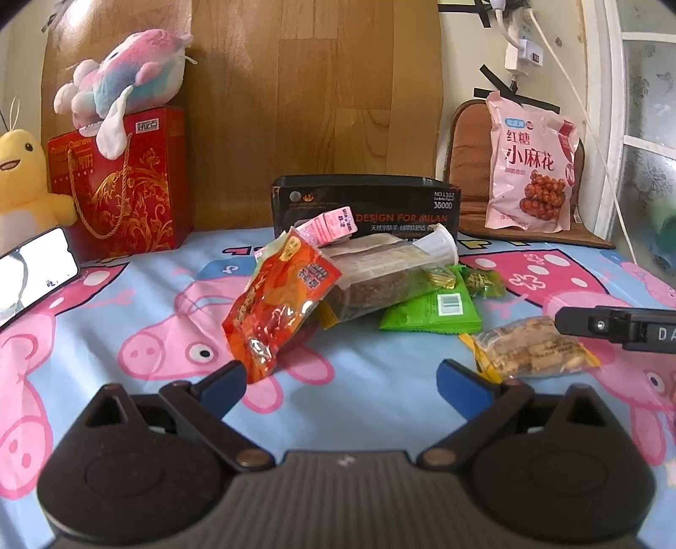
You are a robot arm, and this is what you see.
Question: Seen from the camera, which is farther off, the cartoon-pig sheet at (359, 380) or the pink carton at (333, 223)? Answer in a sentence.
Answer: Of the cartoon-pig sheet at (359, 380) and the pink carton at (333, 223), the one sitting further away is the pink carton.

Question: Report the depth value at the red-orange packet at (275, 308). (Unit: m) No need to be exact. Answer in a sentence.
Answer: From the viewpoint of this photo, the red-orange packet at (275, 308) is 0.19 m away.

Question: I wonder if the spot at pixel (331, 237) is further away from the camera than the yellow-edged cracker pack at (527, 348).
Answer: yes

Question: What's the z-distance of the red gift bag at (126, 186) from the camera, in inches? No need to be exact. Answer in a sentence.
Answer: The camera sees the red gift bag at (126, 186) at a depth of 13 in.

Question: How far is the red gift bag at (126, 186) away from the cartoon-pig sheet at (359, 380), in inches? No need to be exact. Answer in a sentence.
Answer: The distance of the red gift bag at (126, 186) from the cartoon-pig sheet at (359, 380) is about 15 in.

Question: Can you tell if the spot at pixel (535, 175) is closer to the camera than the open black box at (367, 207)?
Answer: no

